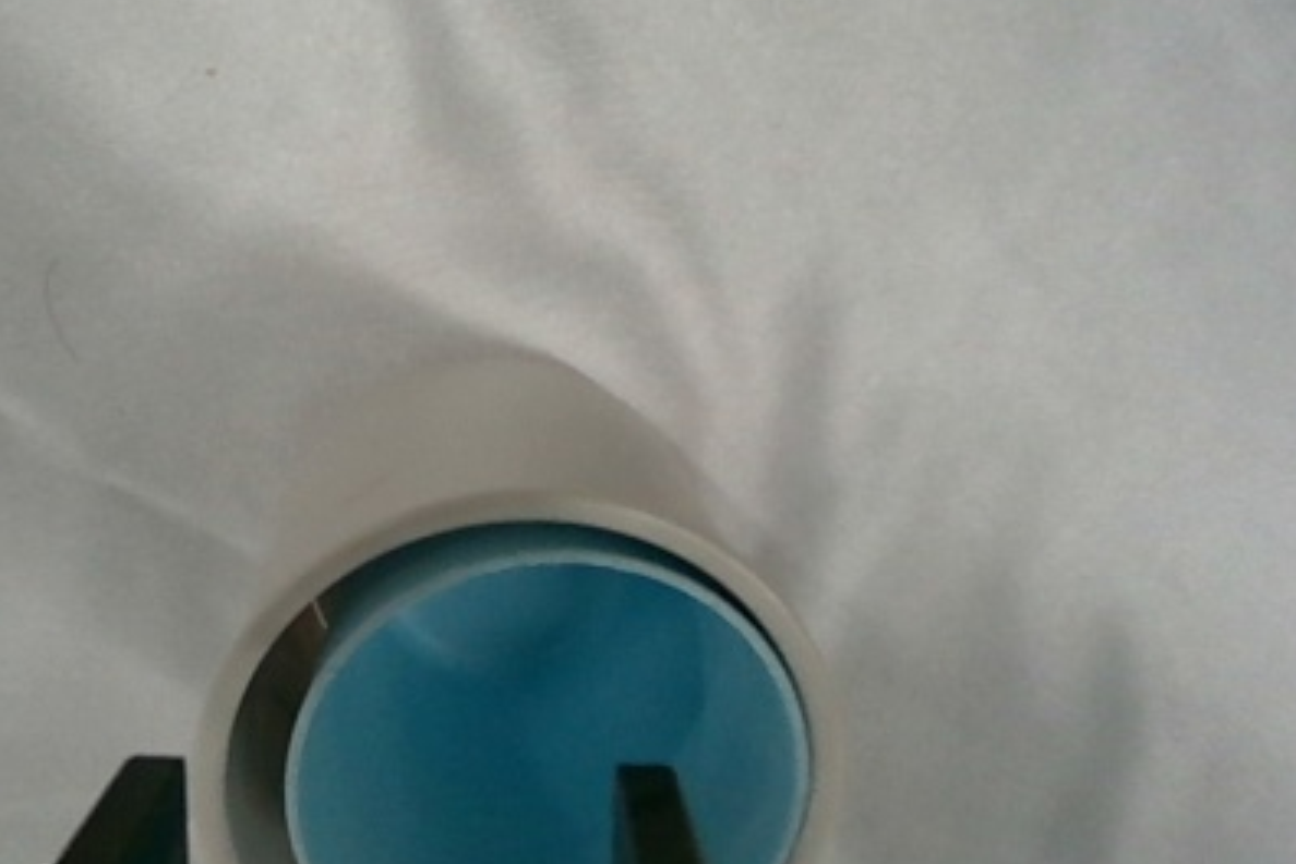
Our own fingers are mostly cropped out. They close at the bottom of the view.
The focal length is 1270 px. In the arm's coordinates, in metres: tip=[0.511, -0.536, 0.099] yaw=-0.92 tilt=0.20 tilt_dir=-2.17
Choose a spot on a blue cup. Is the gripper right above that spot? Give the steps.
Blue cup: pixel (508, 662)
Spot straight below the gripper: (395, 548)
Gap right in the picture ≈ 0.021 m
Gap up in the picture ≈ -0.019 m
Picture right, in the arm's axes = (cos(yaw), sin(yaw)) = (cos(-0.92), sin(-0.92)) = (0.606, -0.796)
Picture up, in the arm's axes = (-sin(yaw), cos(yaw)) = (0.796, 0.606)
Move = gap right × picture right + gap up × picture up = 0.021 × (0.606, -0.796) + (-0.019) × (0.796, 0.606) = (-0.002, -0.028) m
Goal = tip + move = (0.511, -0.536) + (-0.002, -0.028) = (0.509, -0.564) m
Length of the move = √((-0.002)² + (-0.028)²) = 0.028 m
Lined up (within 0.02 m)? 0.028 ≥ 0.02, so no
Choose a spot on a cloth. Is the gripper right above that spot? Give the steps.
Cloth: pixel (21, 37)
Spot straight below the gripper: (395, 548)
Gap right in the picture ≈ -0.065 m
Gap up in the picture ≈ 0.102 m
Picture right, in the arm's axes = (cos(yaw), sin(yaw)) = (cos(-0.92), sin(-0.92)) = (0.606, -0.796)
Picture up, in the arm's axes = (-sin(yaw), cos(yaw)) = (0.796, 0.606)
Move = gap right × picture right + gap up × picture up = -0.065 × (0.606, -0.796) + 0.102 × (0.796, 0.606) = (0.042, 0.114) m
Goal = tip + move = (0.511, -0.536) + (0.042, 0.114) = (0.553, -0.422) m
Length of the move = √(0.042² + 0.114²) = 0.121 m
Lined up (within 0.02 m)? 0.121 ≥ 0.02, so no
